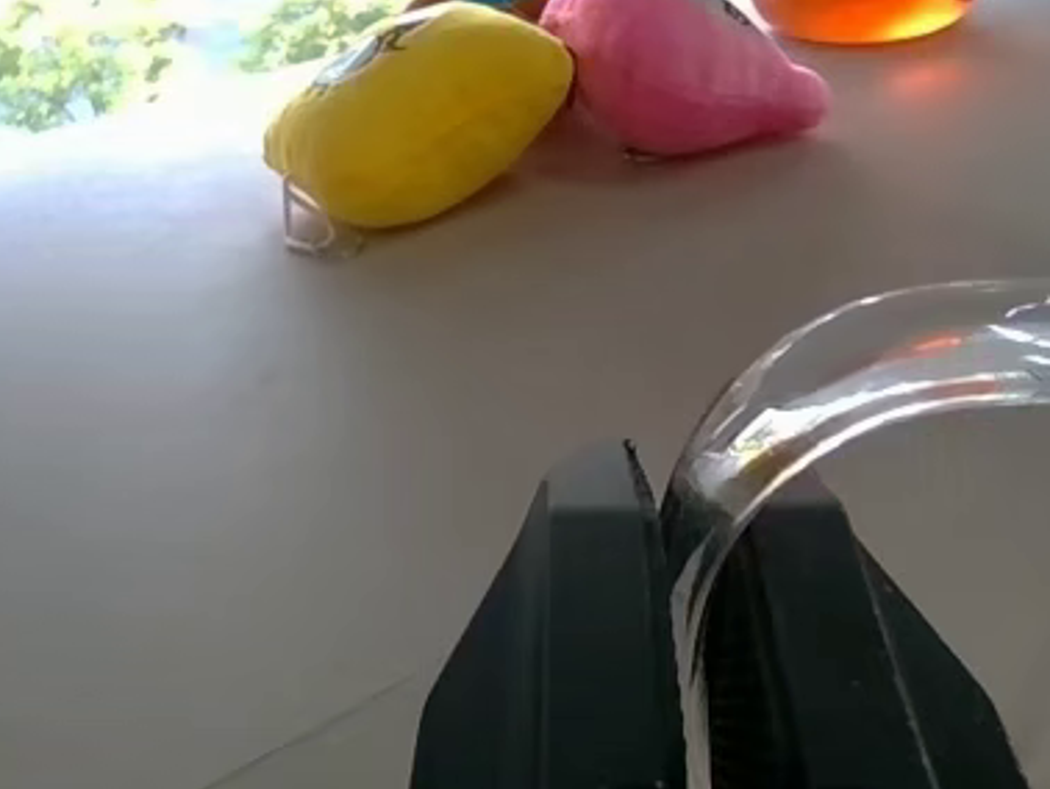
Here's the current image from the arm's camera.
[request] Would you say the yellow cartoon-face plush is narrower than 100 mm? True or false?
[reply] True.
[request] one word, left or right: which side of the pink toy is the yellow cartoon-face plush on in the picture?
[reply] Left.
